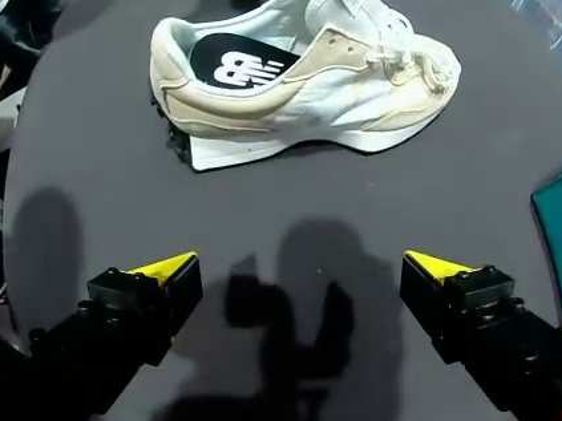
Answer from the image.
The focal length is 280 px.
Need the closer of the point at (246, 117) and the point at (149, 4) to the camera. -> The point at (246, 117) is in front.
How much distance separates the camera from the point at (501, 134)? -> Roughly 25.4 centimetres from the viewpoint.
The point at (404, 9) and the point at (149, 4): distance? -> Somewhere around 39.0 centimetres.
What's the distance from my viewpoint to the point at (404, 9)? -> Looks like 30.7 centimetres.
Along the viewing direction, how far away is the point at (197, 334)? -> About 20.5 centimetres from the camera.
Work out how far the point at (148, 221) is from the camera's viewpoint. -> 22.7 centimetres.
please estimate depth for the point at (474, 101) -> 26.5 centimetres.
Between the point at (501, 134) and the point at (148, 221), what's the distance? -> I get 39.3 centimetres.
